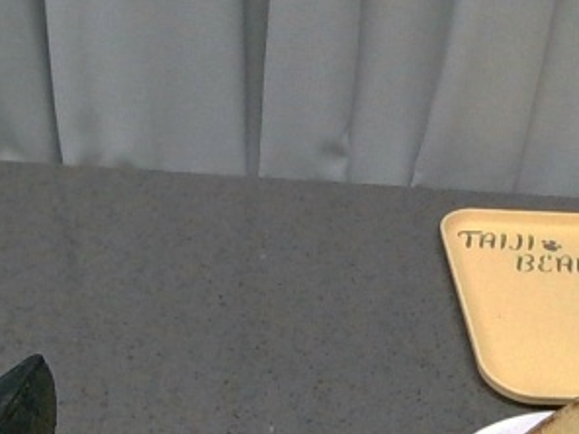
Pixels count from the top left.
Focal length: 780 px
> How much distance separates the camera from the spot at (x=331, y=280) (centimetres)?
Looks like 60.3 cm.
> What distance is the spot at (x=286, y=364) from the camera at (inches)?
The spot at (x=286, y=364) sits about 20.3 in away.
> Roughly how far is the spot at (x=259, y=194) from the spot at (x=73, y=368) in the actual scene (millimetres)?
The distance is about 266 mm.
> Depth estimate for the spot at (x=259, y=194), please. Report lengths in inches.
It's about 28.1 in away.
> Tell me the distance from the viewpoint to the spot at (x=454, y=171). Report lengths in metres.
I'd estimate 0.719 m.
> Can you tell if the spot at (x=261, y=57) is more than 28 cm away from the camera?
Yes
